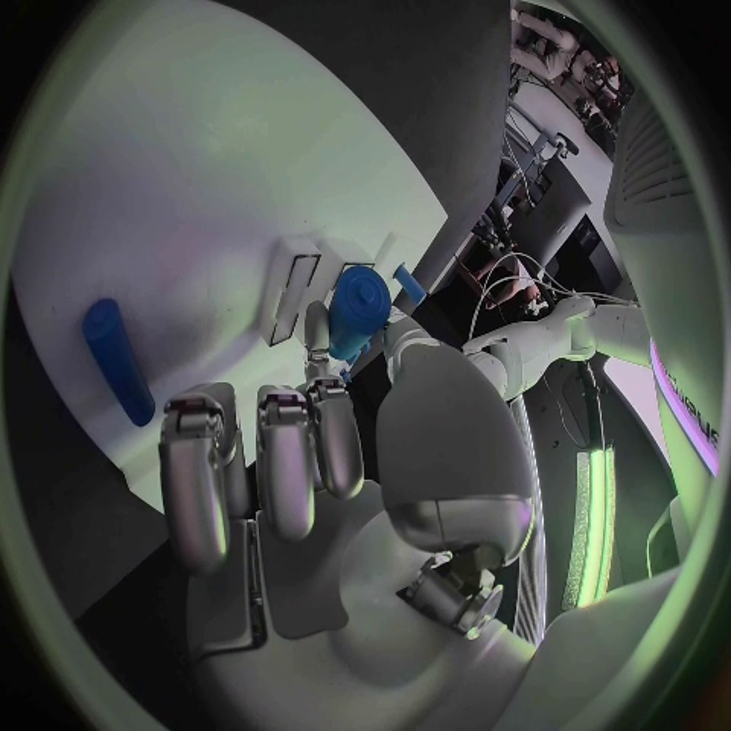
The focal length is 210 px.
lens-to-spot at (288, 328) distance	127 mm
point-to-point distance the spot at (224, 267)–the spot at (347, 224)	80 mm
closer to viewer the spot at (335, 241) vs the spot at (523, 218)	The spot at (335, 241)
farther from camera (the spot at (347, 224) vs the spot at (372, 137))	The spot at (347, 224)
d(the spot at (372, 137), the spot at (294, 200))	52 mm
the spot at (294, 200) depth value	80 mm
